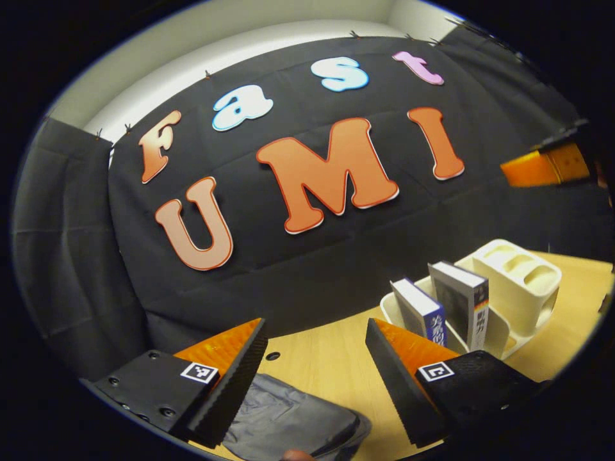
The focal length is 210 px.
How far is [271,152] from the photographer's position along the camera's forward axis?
47.9 centimetres

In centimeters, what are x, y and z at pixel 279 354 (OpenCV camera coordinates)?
(-7.3, 35.7, 43.0)

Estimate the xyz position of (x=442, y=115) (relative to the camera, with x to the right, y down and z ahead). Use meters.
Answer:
(0.403, -0.398, 0.422)

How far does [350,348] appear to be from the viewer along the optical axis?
370mm

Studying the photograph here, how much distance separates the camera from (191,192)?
515mm

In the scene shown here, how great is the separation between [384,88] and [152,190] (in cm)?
81.4

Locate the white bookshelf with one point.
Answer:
[520,276]

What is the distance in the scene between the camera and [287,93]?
45.9 centimetres

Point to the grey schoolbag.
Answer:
(289, 419)

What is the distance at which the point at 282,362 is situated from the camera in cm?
38.4

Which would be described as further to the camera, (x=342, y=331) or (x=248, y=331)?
(x=342, y=331)

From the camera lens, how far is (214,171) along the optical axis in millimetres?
506

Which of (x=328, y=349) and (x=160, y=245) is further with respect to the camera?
(x=160, y=245)

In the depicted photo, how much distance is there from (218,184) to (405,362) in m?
0.568

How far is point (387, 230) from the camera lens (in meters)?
0.503

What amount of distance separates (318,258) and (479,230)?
0.524 m

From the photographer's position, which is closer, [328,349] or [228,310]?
[328,349]

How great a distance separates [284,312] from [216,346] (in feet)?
1.626

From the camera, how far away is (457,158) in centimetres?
44.7

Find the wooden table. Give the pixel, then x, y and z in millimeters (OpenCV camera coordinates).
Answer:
[327, 364], at (40, 312, 335)
